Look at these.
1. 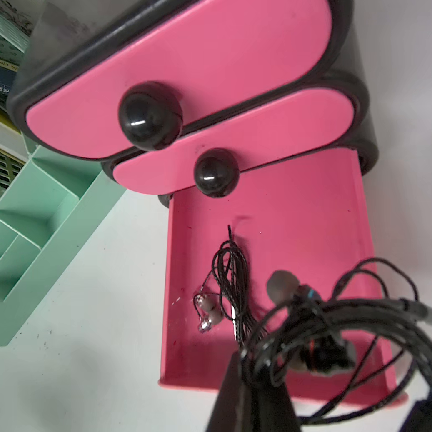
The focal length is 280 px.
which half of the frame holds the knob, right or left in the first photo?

Left.

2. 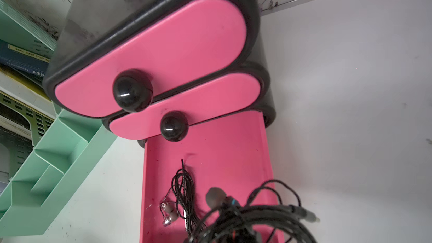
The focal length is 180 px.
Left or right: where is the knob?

Left.

